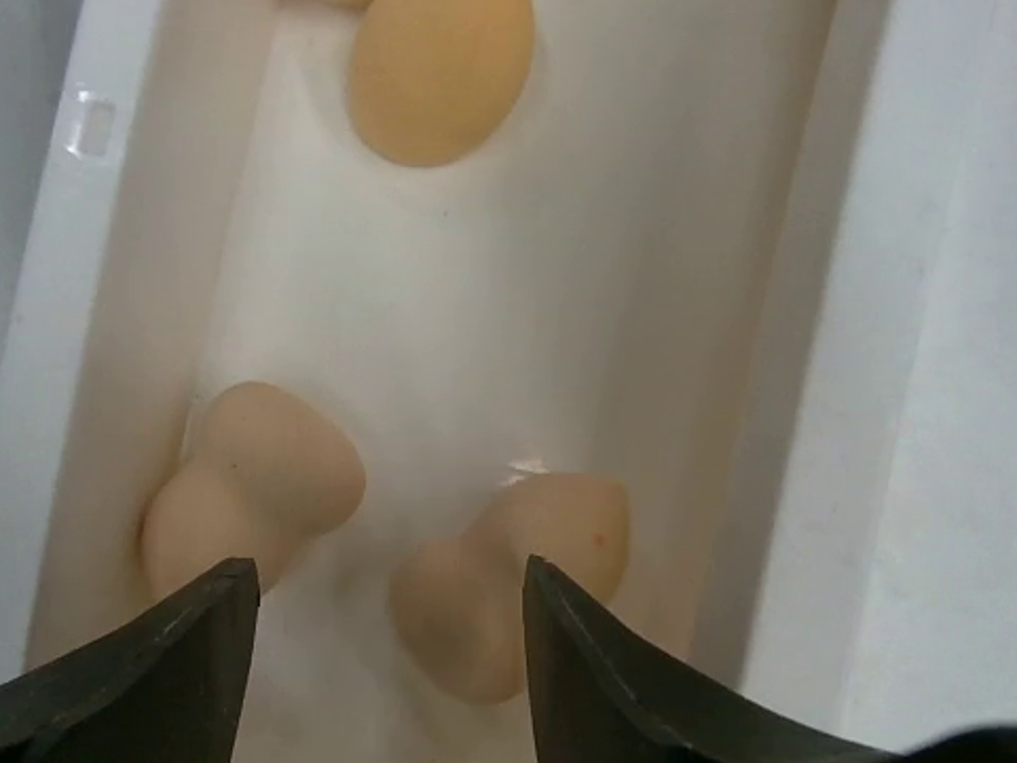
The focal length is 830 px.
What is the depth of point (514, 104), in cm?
20.9
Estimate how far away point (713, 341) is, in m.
0.207
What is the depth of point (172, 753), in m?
0.101
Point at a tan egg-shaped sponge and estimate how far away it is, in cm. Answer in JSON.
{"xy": [445, 47], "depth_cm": 17.6}
